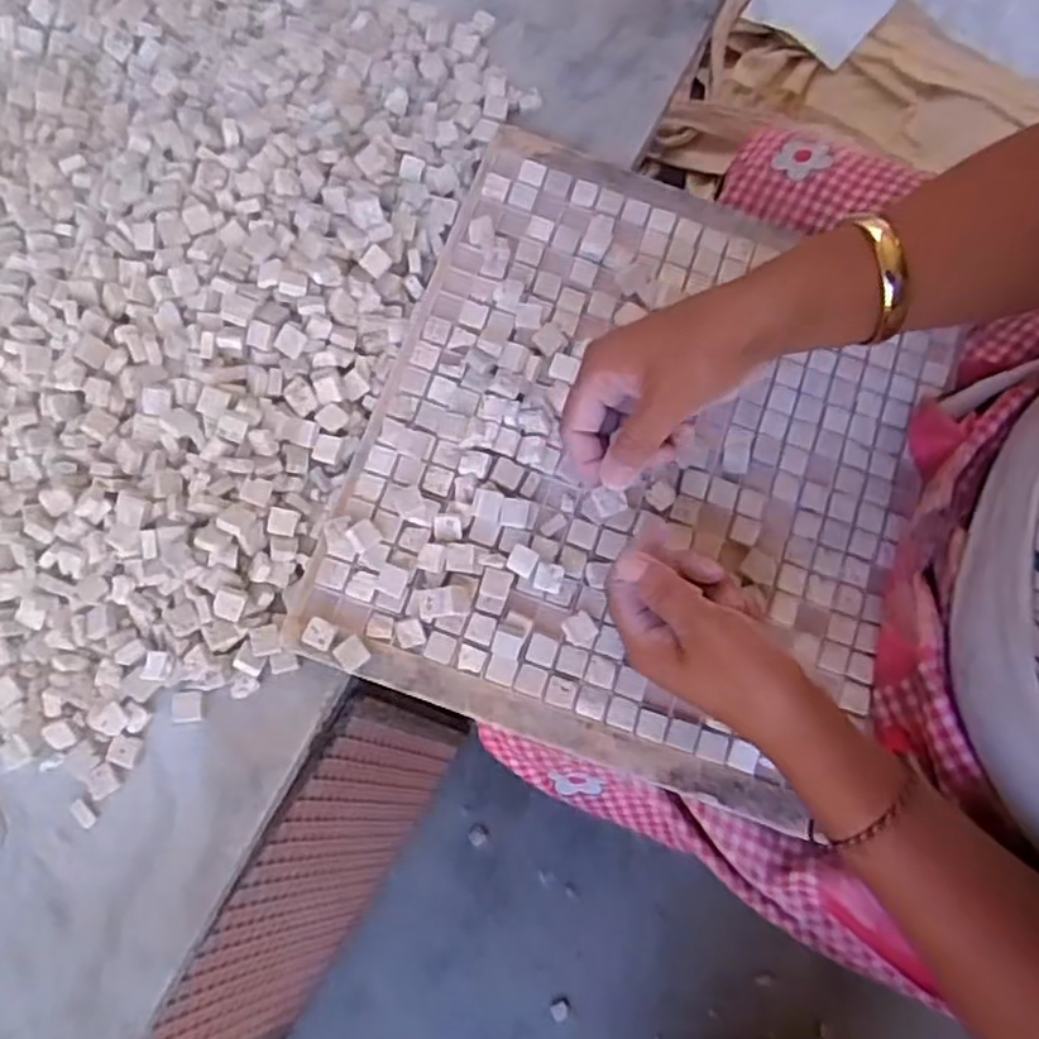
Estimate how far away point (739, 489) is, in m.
0.459
